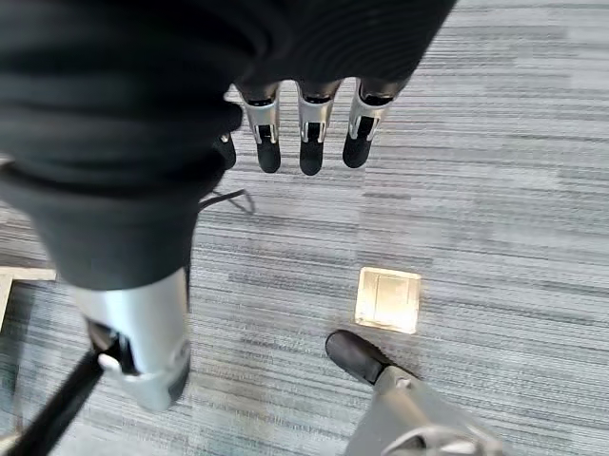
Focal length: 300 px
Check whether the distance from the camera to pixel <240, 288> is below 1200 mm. Yes
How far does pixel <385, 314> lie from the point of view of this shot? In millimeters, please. The range from the camera to pixel <385, 314> is 580 mm.
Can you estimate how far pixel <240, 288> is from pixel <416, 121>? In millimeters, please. Measured in 3D, the distance from pixel <416, 121> to pixel <240, 288> is 508 mm.
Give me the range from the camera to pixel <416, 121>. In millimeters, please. From the lens, pixel <416, 121> is about 622 mm away.
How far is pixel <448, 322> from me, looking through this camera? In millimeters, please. Relative to the camera, pixel <448, 322> sits at a depth of 555 mm.
